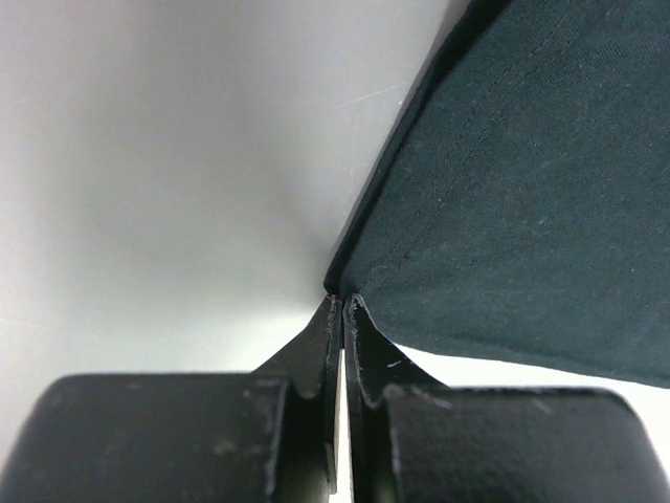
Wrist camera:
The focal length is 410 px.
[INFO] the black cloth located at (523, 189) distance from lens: 13.2 cm
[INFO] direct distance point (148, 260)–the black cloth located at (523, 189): 12.1 cm
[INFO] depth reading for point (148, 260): 12.6 cm
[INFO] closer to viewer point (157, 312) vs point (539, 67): Point (539, 67)
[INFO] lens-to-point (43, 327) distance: 13.4 cm
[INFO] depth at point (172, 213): 11.8 cm
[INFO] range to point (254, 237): 12.7 cm
